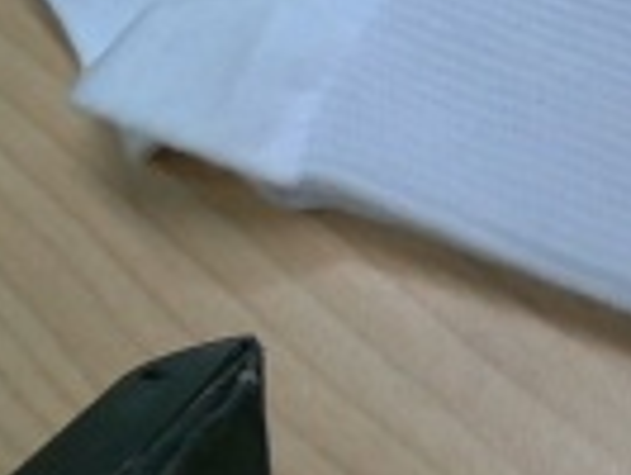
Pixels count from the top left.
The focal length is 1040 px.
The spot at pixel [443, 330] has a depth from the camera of 6.7 inches.
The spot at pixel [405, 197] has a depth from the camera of 6.7 inches.
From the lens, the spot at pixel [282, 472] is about 6.5 inches away.
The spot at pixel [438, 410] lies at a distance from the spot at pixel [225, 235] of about 2.1 inches.
